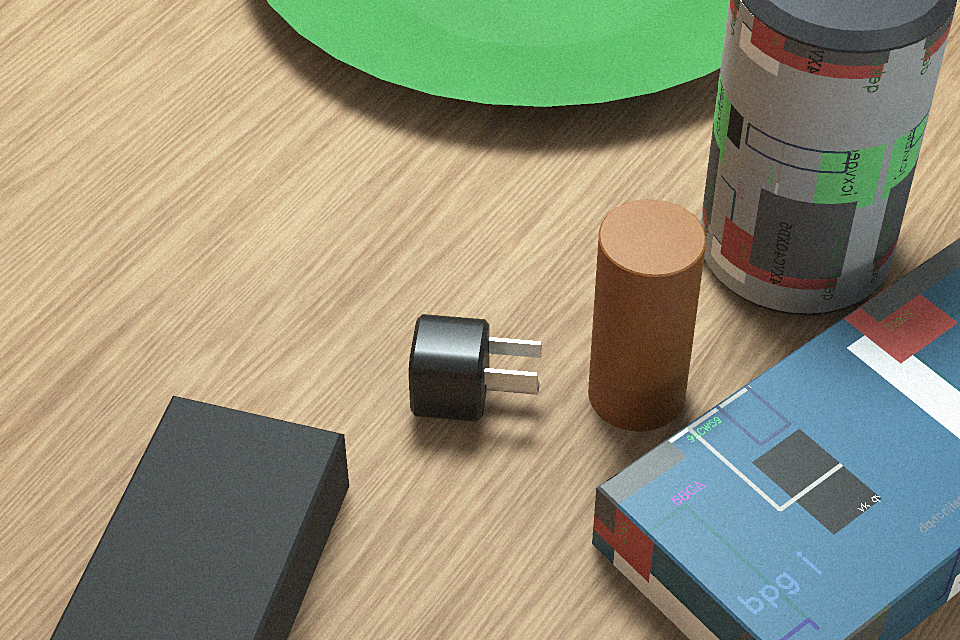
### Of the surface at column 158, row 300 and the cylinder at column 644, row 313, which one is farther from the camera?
Between the cylinder at column 644, row 313 and the surface at column 158, row 300, the one lying at greater depth is the surface at column 158, row 300.

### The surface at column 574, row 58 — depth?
The camera is separated from the surface at column 574, row 58 by 67.6 cm.

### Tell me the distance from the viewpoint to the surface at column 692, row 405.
The range from the camera to the surface at column 692, row 405 is 57.7 cm.

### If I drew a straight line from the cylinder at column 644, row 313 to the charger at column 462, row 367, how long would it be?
Straight-line distance, the cylinder at column 644, row 313 to the charger at column 462, row 367: 6.1 cm.

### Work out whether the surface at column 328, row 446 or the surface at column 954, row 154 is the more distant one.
Between the surface at column 328, row 446 and the surface at column 954, row 154, the more distant from the lens is the surface at column 954, row 154.

